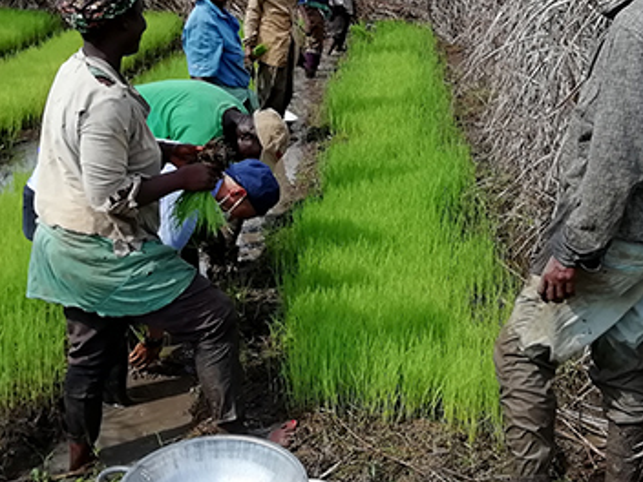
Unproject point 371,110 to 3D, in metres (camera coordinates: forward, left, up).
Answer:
(6.93, -0.41, 1.06)

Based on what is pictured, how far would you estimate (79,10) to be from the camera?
2365 millimetres

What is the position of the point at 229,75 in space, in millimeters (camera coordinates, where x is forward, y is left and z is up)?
(4425, 475, 853)

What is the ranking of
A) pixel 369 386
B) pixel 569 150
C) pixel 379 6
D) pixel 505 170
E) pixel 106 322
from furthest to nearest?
pixel 379 6
pixel 505 170
pixel 369 386
pixel 106 322
pixel 569 150

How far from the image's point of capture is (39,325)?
362 cm

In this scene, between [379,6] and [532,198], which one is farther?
[379,6]

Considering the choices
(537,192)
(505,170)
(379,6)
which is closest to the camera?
(537,192)

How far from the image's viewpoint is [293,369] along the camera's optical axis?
3352 millimetres

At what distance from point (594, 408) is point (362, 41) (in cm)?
793

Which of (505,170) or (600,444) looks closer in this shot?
(600,444)

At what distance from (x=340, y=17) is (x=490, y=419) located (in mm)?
7287

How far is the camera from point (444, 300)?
3745 mm

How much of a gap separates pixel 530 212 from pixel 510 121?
762mm

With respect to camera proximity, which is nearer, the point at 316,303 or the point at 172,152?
the point at 172,152

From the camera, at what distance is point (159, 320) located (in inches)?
108

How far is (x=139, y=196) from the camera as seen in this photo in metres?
2.49

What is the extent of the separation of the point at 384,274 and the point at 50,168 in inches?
70.8

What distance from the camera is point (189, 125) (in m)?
3.10

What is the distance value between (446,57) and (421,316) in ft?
21.8

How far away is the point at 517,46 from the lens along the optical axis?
440 cm

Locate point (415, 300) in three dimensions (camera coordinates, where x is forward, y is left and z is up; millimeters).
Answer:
(3722, -401, -247)

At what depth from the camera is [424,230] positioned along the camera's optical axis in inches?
175

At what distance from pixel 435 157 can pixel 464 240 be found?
4.02ft
